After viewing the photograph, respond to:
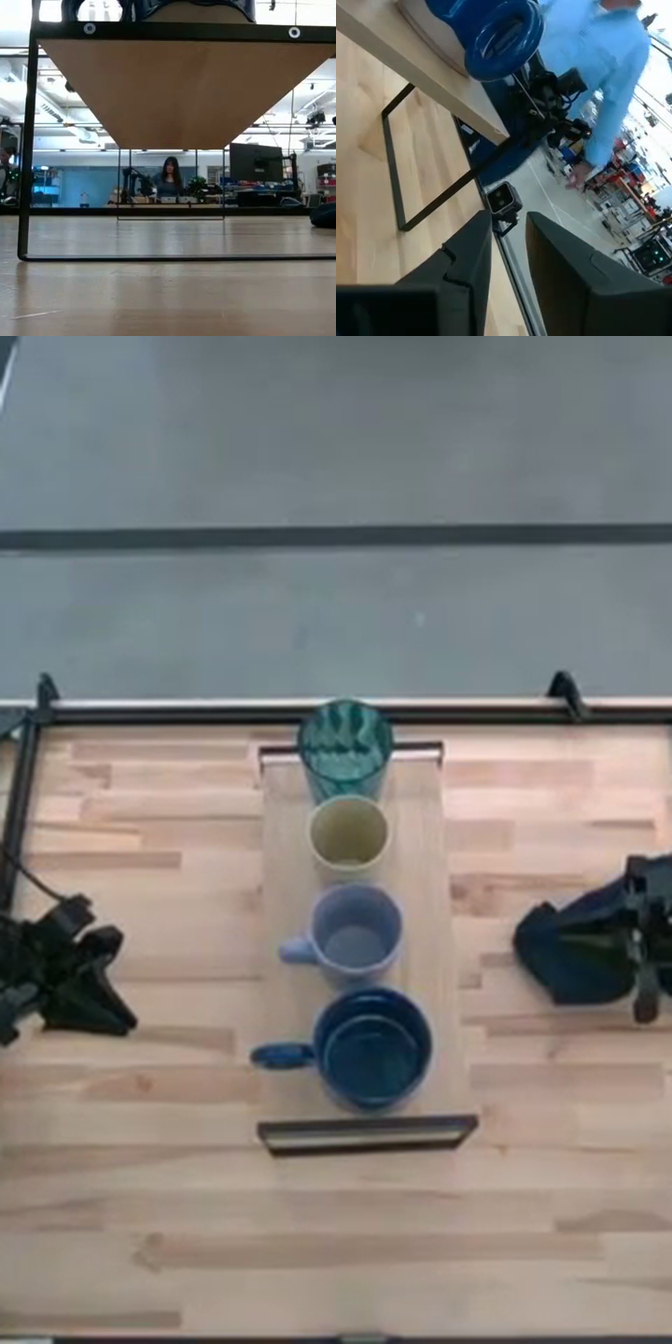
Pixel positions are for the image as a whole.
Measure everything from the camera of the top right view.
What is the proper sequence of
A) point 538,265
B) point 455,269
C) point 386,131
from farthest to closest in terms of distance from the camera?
point 386,131
point 538,265
point 455,269

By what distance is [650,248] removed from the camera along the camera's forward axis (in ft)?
10.16

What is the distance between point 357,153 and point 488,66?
6.20 inches

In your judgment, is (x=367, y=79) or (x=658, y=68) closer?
(x=367, y=79)

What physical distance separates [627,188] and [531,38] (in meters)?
3.47

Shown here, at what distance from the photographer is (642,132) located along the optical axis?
3.53 meters

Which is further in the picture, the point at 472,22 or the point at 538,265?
the point at 472,22

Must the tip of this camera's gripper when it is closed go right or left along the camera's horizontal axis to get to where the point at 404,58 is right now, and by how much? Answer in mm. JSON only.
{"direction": "left", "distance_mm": 71}

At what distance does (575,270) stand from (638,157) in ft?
12.17

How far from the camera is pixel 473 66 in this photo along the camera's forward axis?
22.9cm

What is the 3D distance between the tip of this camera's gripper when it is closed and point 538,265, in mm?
27

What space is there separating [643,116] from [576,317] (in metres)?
3.90

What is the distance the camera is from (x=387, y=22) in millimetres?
218

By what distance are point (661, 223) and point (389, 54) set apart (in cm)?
344.9

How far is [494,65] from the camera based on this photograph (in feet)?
0.74

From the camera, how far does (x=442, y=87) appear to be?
0.23 metres

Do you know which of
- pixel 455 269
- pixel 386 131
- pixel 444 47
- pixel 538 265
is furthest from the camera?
pixel 386 131

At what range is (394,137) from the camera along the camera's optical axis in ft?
1.18

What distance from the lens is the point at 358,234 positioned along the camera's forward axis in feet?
0.76

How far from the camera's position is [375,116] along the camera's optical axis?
0.35 m

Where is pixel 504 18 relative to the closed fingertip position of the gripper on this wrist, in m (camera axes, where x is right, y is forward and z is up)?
(-0.002, 0.118, 0.132)

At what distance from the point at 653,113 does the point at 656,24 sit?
1015mm

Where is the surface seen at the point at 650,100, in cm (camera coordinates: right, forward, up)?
(167.9, 358.5, 77.6)

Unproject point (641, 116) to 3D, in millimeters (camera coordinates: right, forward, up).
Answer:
(1577, 3589, 585)

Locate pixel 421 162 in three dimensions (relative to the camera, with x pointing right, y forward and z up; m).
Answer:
(-0.106, 0.379, 0.008)

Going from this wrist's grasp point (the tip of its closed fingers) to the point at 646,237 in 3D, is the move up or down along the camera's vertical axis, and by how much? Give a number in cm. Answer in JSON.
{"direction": "down", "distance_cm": 68.7}

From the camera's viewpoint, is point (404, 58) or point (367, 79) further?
point (367, 79)
